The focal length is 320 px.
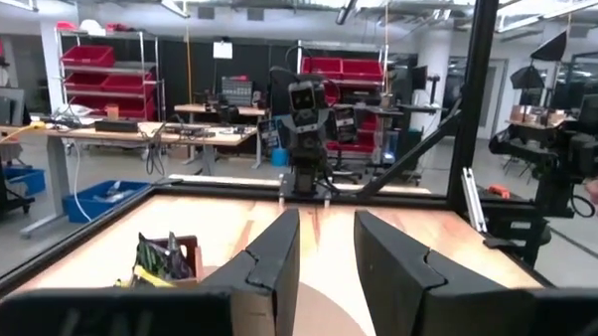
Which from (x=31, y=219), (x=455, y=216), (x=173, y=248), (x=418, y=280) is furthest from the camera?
(x=31, y=219)

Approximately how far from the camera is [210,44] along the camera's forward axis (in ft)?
15.125

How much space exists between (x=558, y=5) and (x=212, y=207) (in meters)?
6.157

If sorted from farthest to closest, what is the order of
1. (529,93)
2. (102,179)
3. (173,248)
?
(529,93) → (102,179) → (173,248)

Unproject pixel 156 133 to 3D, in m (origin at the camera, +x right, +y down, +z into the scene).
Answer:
(-0.934, -0.224, 2.100)

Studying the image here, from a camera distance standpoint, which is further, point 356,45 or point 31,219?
point 356,45

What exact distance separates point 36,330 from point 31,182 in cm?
360.3

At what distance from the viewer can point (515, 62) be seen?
4.962 meters

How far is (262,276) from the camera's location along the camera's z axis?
0.063m

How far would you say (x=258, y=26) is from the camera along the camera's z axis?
480.8 cm

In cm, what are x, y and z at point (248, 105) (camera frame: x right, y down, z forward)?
(-66.2, -81.7, 424.7)

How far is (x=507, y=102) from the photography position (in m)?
4.987

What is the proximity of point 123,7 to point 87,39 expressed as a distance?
0.737 m

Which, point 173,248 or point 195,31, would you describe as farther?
point 195,31

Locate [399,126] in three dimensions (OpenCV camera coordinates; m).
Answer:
(1.280, -0.524, 4.094)

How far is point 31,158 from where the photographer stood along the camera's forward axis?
3.069m

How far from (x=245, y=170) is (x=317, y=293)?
3526 mm

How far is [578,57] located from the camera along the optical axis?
14.472 feet

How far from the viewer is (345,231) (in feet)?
2.067

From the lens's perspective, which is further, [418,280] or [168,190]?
[168,190]

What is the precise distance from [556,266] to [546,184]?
6.360 feet

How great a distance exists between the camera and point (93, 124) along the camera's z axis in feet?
7.279

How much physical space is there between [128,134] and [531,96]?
5249 mm
